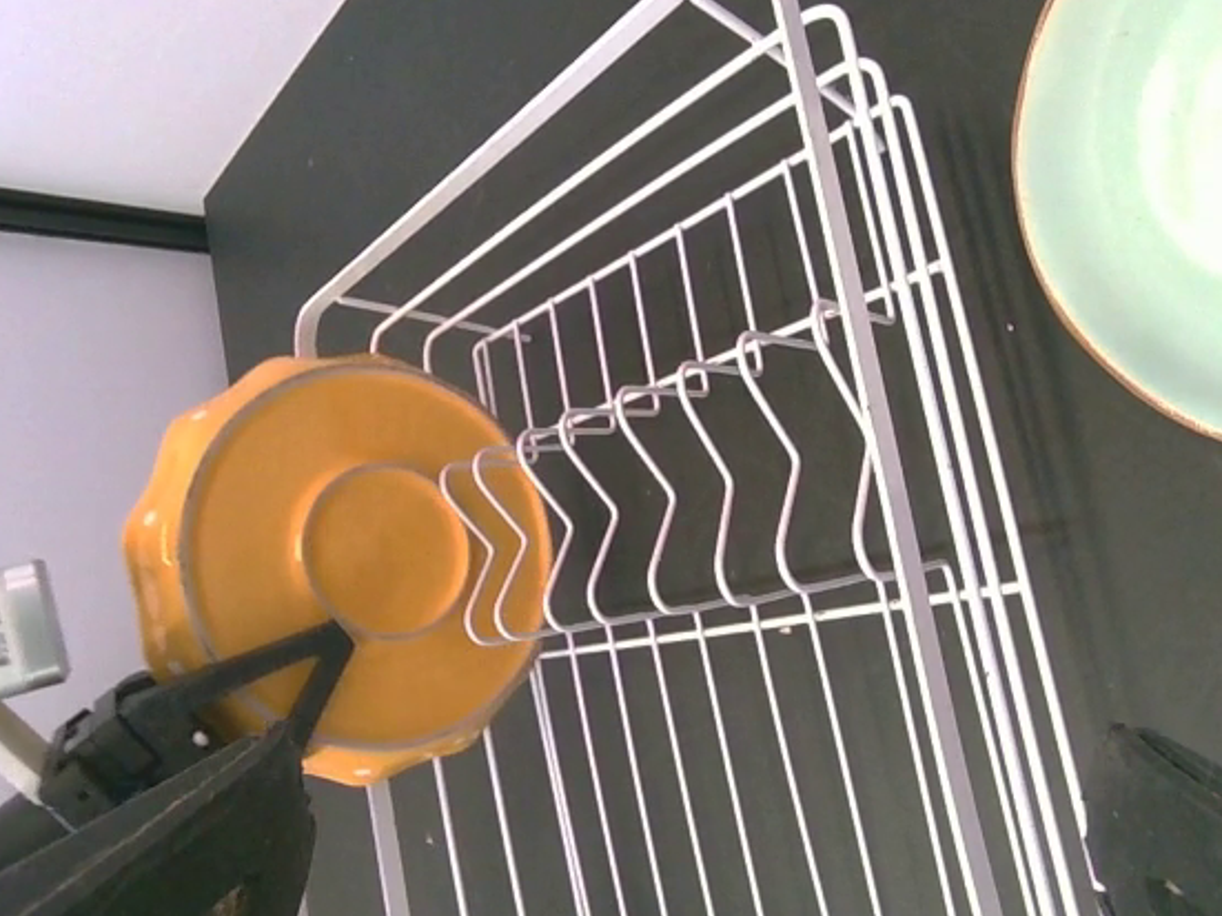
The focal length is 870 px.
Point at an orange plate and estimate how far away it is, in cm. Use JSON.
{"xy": [293, 511], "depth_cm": 35.6}
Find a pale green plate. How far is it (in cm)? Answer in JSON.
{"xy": [1205, 107], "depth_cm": 24.5}
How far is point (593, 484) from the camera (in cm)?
45.0
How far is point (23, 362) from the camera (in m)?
0.760
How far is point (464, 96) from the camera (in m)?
0.513
